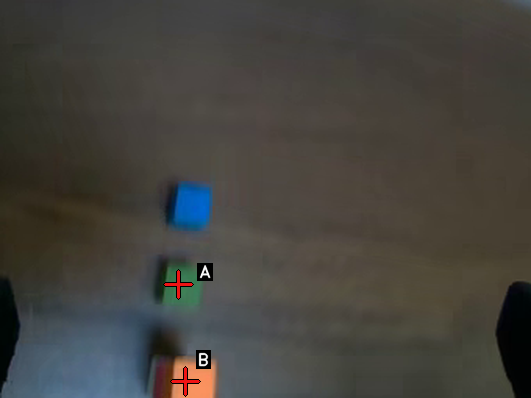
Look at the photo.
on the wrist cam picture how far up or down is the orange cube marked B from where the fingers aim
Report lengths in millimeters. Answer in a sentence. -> Move 206 mm down.
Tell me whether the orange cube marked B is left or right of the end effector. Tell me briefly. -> Left, as far as I can tell.
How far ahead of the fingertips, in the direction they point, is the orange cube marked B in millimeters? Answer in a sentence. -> I'd say 134 mm.
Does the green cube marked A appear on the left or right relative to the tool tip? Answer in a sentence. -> I'm going with left.
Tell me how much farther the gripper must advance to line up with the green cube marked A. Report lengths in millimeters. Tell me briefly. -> 207 mm in the pointing direction.
